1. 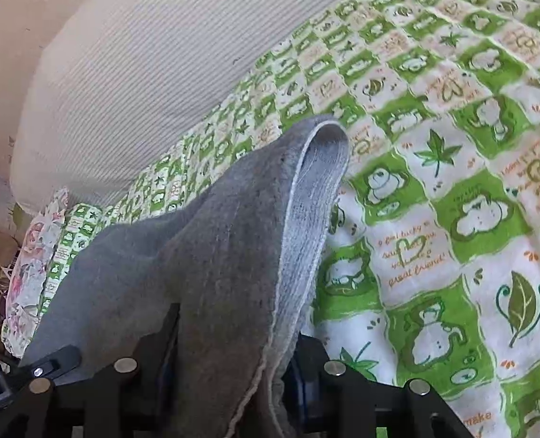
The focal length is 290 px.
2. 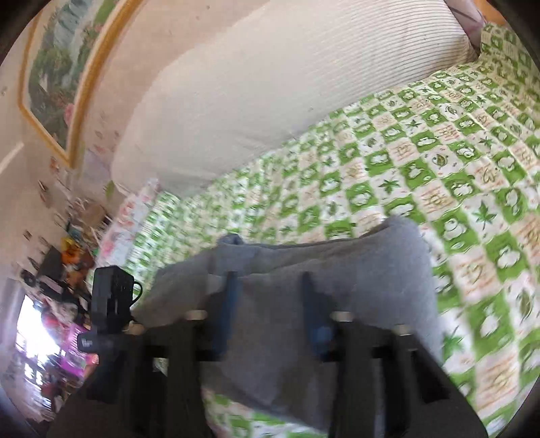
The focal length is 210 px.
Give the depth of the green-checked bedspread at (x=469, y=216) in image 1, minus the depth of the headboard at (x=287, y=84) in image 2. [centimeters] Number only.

-31.0

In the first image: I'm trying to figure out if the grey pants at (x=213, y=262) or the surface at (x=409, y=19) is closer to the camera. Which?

grey pants at (x=213, y=262)

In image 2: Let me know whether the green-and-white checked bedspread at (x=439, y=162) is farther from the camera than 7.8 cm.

yes

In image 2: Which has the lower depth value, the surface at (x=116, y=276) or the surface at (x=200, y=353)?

surface at (x=200, y=353)

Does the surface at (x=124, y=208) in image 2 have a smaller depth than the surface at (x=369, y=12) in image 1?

no

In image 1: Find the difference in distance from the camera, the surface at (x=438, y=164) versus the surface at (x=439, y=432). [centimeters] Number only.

8.4

